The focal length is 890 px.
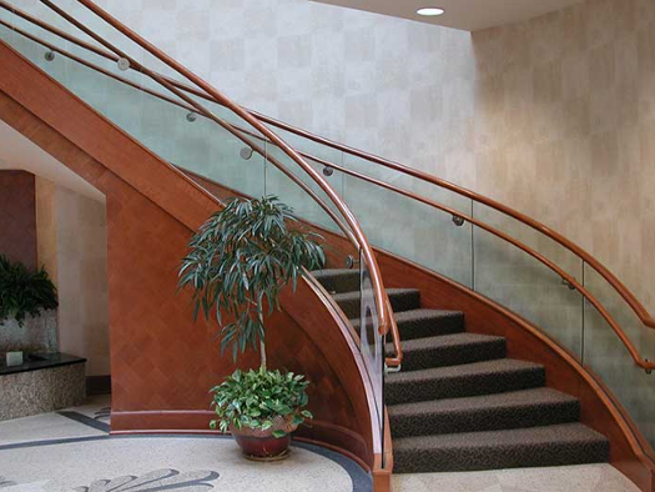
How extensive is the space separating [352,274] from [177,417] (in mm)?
2048

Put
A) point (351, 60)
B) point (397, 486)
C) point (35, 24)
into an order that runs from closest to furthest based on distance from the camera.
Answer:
point (397, 486), point (35, 24), point (351, 60)

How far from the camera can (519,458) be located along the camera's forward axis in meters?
5.79

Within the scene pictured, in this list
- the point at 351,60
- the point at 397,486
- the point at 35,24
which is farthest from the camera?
the point at 351,60

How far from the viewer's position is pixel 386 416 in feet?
18.8

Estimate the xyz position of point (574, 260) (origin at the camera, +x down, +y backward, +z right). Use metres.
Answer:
(0.10, -6.47, 1.80)

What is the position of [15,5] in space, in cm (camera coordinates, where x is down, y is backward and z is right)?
(-184, -680, -239)

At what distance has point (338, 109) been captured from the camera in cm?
840

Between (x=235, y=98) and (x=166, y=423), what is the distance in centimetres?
327

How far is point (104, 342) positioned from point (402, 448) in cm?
451

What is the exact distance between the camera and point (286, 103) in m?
8.57

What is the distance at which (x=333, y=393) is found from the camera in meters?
6.64

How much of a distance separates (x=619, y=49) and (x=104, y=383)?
596cm

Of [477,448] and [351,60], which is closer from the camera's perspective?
[477,448]

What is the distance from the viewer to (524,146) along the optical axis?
23.6ft

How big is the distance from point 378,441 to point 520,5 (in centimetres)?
340

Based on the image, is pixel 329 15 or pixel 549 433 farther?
pixel 329 15

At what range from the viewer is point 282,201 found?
6730mm

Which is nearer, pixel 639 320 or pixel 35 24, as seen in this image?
pixel 639 320

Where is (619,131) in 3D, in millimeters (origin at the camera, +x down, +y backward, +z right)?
(-792, -6173, 2024)

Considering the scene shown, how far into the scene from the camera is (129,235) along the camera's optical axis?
278 inches

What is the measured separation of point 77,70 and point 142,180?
993 millimetres

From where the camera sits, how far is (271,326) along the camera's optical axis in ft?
22.8
